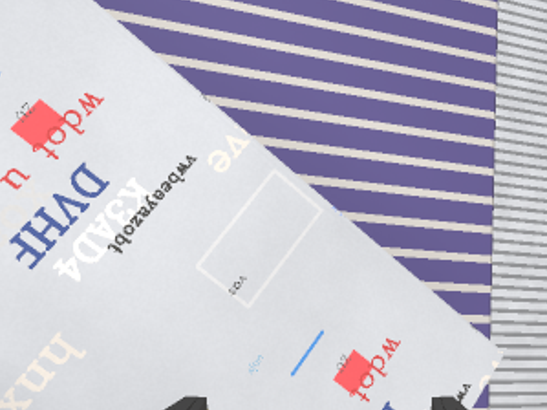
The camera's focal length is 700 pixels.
Q: how far the point at x=445, y=72 from the book at x=81, y=238
Report lengths in cm. Leave out the unit.
A: 13.5
Q: Answer this for the image: the book at x=81, y=238 closer to the camera than the point at x=313, y=24?
A: Yes
Q: Where along the depth axis is the point at x=478, y=365, counting from the camera? Report lengths in cm. Leave out the unit.
A: 18.6
